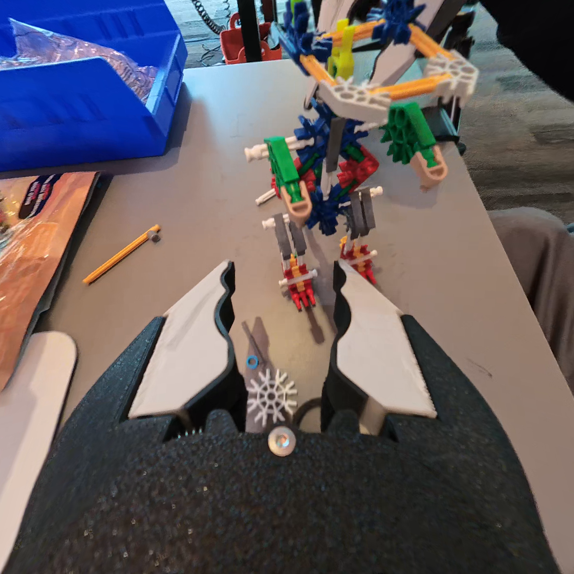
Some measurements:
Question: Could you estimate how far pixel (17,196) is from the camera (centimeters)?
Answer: 27.5 cm

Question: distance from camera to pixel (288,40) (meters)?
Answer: 0.083 m

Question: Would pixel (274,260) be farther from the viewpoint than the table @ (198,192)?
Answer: no

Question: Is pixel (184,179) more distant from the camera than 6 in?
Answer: yes

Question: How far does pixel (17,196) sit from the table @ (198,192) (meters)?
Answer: 0.206 m

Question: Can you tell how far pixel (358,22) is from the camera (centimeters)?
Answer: 19.3 cm

